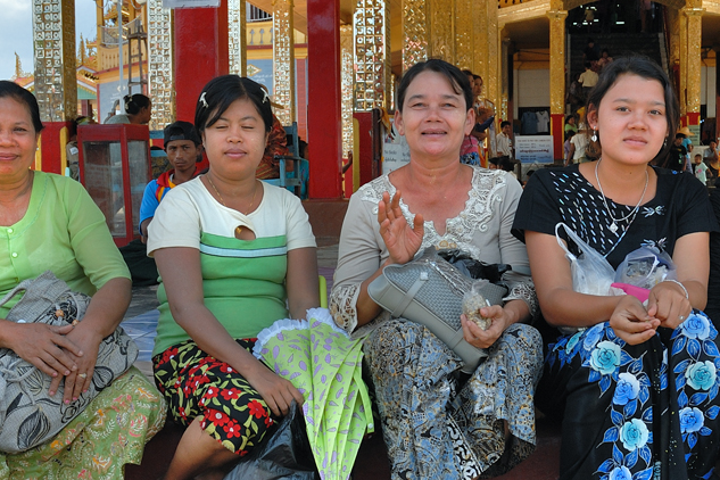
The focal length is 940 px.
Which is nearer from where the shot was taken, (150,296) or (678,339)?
(678,339)

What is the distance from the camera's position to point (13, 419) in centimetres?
239

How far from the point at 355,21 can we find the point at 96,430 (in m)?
6.92

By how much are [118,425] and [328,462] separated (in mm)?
603

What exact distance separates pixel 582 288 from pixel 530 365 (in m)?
0.24

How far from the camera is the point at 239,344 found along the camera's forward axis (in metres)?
2.54

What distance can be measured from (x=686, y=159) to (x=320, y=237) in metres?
6.11

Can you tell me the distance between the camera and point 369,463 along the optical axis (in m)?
2.62

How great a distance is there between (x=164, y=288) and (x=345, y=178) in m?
7.59

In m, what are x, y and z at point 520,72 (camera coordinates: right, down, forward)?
(4.15, -4.34, 24.25)

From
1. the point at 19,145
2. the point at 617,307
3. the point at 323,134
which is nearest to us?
the point at 617,307

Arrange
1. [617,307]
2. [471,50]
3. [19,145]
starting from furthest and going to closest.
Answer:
[471,50] > [19,145] > [617,307]

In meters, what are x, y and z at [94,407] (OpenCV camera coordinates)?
(-0.70, 0.44, 2.53)

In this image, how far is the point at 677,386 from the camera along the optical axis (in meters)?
2.13

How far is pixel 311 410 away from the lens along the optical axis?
233 cm

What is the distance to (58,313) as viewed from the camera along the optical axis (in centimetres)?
251

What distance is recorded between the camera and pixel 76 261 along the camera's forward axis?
8.91ft

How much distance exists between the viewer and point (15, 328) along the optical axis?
94.9 inches

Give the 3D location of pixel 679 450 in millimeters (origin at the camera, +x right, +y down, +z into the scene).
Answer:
(739, 488, 2114)

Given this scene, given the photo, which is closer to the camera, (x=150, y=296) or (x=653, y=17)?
(x=150, y=296)

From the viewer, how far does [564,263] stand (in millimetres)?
2398

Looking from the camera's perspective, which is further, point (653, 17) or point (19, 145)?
point (653, 17)

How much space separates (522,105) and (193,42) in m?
20.4
